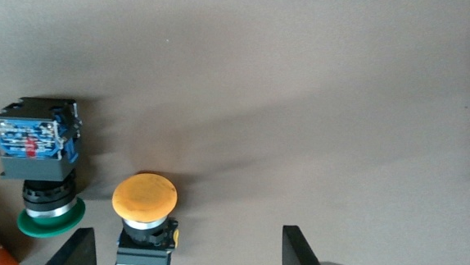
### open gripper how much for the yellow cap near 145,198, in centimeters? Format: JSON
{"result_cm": 3.8}

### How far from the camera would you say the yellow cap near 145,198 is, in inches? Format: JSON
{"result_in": 7.4}

